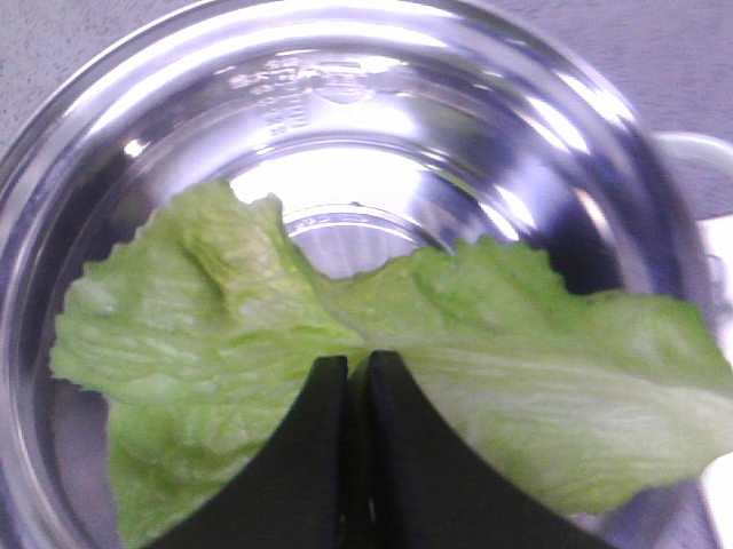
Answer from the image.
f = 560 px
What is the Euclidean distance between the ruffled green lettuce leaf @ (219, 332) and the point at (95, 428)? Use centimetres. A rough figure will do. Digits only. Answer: 9
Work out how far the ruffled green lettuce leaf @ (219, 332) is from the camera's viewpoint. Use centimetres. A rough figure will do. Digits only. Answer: 14
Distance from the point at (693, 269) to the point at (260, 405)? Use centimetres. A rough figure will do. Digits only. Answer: 15
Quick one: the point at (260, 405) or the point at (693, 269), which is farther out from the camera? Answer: point at (693, 269)
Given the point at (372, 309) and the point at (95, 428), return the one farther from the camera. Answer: point at (95, 428)
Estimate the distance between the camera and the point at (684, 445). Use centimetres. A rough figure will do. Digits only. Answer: 12
